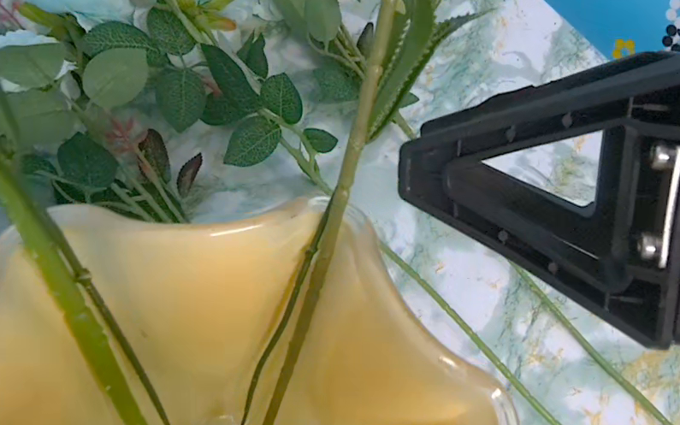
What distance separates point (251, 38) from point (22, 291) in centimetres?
36.8

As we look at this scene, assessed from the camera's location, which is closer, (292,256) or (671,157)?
(671,157)

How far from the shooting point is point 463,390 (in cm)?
15.9

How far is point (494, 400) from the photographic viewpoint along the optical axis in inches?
6.09

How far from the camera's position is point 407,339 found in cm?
16.8

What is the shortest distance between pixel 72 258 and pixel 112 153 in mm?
255

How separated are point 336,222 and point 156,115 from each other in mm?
299

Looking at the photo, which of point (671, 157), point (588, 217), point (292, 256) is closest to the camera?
point (671, 157)

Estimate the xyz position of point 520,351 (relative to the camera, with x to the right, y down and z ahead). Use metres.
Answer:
(0.134, 0.095, 0.405)

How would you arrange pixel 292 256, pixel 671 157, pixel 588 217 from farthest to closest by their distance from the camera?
pixel 292 256 → pixel 588 217 → pixel 671 157

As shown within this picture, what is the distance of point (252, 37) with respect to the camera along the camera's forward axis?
0.492 metres

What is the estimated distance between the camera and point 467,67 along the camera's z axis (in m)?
0.531

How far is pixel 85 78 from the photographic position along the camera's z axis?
15.63 inches

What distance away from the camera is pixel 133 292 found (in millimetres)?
177

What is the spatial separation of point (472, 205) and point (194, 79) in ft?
1.061

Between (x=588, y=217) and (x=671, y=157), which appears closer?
(x=671, y=157)

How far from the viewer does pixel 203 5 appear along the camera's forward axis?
0.448 m

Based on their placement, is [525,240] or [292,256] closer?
[525,240]

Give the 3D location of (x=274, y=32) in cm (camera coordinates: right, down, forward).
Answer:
(-5.0, -14.4, 50.6)

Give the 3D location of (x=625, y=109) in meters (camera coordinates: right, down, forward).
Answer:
(0.070, -0.024, 0.128)

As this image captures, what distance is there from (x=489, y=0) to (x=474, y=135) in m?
0.491

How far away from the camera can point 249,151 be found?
0.420 m
